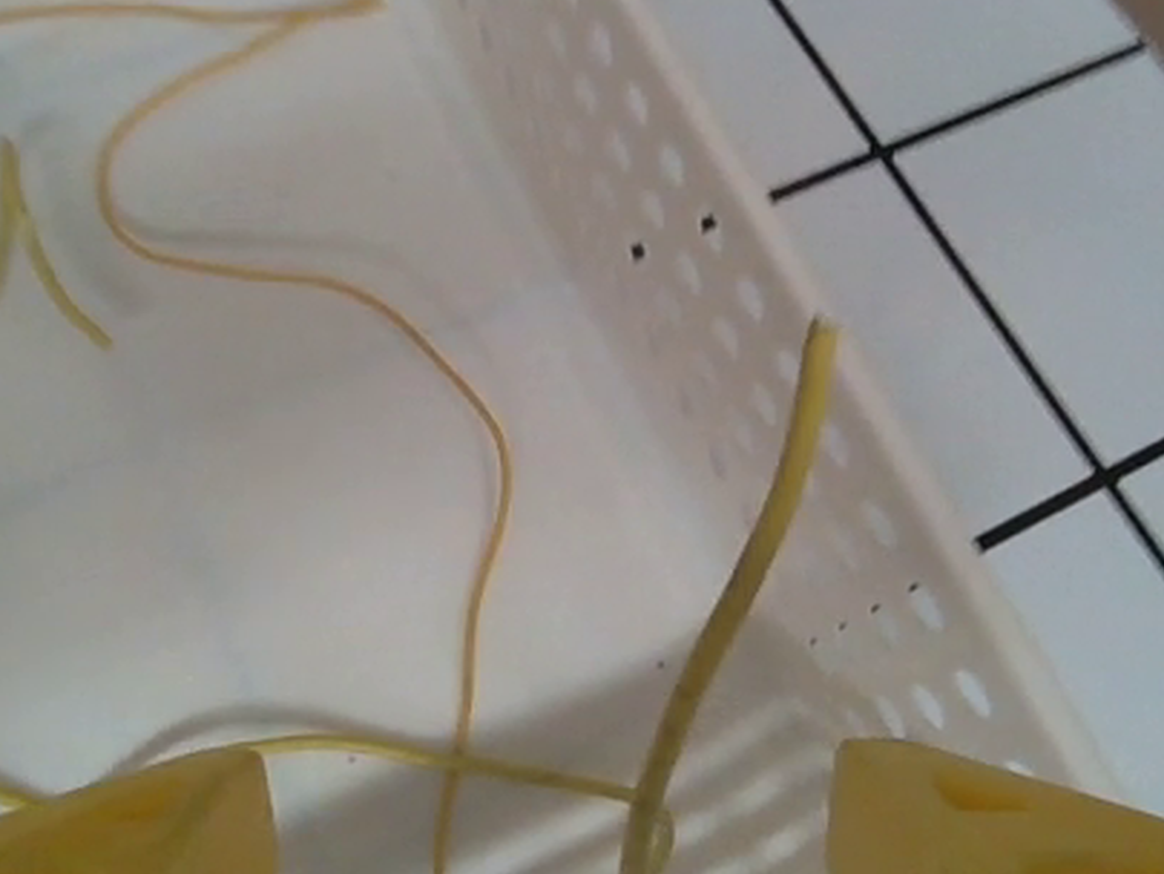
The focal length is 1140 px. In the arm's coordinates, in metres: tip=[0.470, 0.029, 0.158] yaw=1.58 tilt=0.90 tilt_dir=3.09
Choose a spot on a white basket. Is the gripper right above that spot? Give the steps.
White basket: pixel (202, 533)
Spot straight below the gripper: (493, 868)
Error right in the image ~ -0.062 m
Error up in the image ~ 0.067 m
Image right, in the arm's axes = (cos(yaw), sin(yaw)) = (cos(1.58), sin(1.58)) = (-0.009, 1.000)
Image up, in the arm's axes = (-sin(yaw), cos(yaw)) = (-1.000, -0.009)
Move = error right * image right + error up * image up = -0.062 * (-0.009, 1.000) + 0.067 * (-1.000, -0.009) = (-0.066, -0.063) m
Target = tip + move = (0.470, 0.029) + (-0.066, -0.063) = (0.404, -0.034) m
Distance to move = sqrt((-0.066)**2 + (-0.063)**2) = 0.091 m
Lined up (within 0.02 m)? 0.091 >= 0.02, so no
